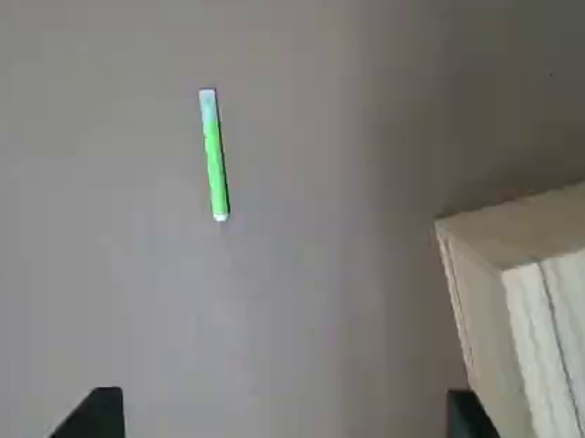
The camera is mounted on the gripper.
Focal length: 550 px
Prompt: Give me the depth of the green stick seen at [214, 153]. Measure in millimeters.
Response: 567mm

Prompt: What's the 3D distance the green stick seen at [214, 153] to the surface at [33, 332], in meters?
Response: 0.28m

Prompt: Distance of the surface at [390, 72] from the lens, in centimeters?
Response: 55cm

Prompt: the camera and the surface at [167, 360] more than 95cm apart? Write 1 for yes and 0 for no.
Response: 0

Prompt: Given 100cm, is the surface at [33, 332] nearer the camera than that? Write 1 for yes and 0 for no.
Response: 1

